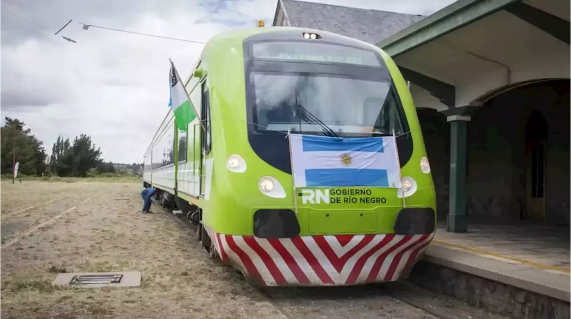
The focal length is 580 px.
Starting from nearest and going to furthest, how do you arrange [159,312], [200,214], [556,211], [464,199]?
[159,312], [200,214], [464,199], [556,211]

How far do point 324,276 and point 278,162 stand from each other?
127cm

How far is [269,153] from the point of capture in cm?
595

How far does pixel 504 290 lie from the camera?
5.75 meters

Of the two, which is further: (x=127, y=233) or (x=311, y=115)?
(x=127, y=233)

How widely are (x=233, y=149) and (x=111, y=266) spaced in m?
3.17

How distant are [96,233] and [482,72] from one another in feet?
25.9

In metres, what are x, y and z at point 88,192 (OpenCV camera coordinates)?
(-10.78, 1.79, 31.70)

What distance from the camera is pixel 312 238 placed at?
19.1ft

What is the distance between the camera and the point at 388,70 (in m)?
6.90

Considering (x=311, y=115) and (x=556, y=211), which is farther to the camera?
(x=556, y=211)

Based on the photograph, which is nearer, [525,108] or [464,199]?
[464,199]

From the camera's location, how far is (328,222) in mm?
5848

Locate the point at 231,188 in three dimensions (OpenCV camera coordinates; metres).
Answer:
(-0.53, 0.29, 5.74)

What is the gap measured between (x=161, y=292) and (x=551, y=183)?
367 inches

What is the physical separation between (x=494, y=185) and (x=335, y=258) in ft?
30.0

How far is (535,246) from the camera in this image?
845cm

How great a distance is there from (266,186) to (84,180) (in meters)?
61.5

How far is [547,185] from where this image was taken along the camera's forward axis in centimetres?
1261

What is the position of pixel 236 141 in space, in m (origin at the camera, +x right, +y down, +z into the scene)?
(-0.50, -0.19, 5.97)

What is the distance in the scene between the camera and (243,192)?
225 inches

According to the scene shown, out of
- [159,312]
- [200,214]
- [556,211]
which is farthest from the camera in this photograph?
[556,211]

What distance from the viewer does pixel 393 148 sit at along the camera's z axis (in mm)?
6332
